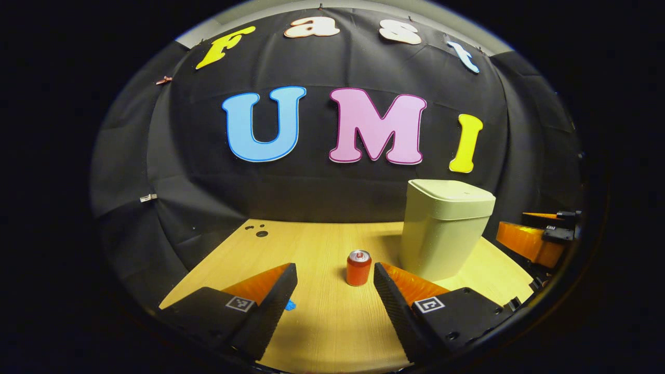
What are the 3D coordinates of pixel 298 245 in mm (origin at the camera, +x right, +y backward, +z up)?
(-128, -582, -220)

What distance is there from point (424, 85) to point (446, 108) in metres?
0.140

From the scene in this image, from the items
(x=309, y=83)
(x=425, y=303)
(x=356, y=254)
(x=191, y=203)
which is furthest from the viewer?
(x=191, y=203)

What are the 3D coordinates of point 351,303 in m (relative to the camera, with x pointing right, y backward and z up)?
(0.045, -0.321, -0.305)

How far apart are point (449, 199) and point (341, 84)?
535 mm

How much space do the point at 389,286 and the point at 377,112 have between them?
0.588 m

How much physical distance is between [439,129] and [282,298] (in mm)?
738

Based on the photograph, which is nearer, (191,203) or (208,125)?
(208,125)

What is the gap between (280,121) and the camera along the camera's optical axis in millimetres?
526

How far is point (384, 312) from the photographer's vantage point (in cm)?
28.1

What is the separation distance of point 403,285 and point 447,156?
0.682m

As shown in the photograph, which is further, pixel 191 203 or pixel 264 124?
pixel 191 203

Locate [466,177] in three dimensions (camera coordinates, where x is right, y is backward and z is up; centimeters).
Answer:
(63.8, -60.3, 8.6)

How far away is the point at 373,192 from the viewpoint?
66.7cm

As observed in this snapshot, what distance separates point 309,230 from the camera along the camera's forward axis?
2.276ft

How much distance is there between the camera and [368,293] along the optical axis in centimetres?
35.1

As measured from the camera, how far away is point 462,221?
0.265 m

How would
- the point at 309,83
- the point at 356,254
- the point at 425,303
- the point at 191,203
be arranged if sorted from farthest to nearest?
1. the point at 191,203
2. the point at 309,83
3. the point at 356,254
4. the point at 425,303

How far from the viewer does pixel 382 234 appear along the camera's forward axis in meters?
0.655

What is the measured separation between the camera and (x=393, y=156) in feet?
1.907

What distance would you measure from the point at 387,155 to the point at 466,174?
0.429 metres

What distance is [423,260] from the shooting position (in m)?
0.333

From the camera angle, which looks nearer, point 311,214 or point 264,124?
point 264,124
